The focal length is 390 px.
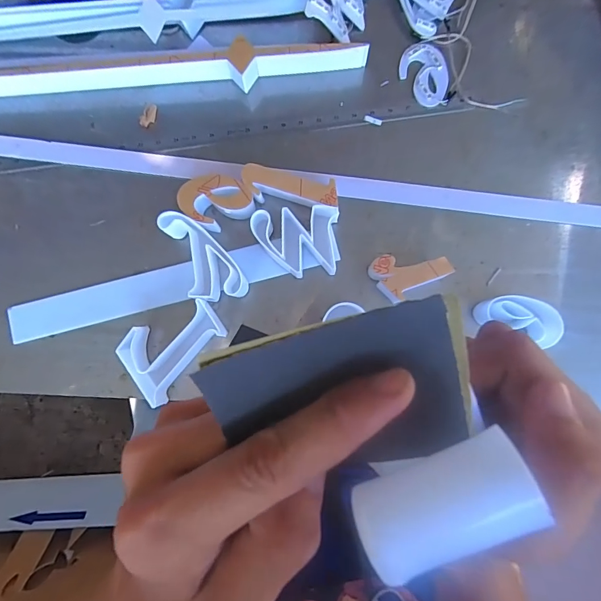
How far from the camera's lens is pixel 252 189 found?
1.665ft

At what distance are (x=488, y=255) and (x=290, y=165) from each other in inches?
11.99

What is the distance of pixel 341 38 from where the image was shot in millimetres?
553

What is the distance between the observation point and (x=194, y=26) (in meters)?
0.568

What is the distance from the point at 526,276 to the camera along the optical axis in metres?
0.529

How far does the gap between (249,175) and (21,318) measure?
1.204 ft

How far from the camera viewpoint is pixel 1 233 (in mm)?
555

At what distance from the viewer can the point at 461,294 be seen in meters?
0.520

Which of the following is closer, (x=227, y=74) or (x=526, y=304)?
(x=526, y=304)

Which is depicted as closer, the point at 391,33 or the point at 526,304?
the point at 526,304

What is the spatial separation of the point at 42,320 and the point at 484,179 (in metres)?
0.644

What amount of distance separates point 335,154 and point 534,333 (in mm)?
359

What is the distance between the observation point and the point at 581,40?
21.97 inches

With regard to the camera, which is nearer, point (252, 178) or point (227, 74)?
point (252, 178)

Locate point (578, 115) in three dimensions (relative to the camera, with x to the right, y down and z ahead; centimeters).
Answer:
(39.5, -26.3, 55.4)

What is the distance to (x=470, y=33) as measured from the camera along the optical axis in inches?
21.94

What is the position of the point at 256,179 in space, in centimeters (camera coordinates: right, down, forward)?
(-5.6, -15.6, 50.6)

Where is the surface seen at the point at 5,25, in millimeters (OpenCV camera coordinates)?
(-429, -401, 575)

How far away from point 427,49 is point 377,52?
0.072 meters

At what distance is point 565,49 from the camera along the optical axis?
0.554 m

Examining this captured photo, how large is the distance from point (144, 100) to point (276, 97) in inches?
7.46
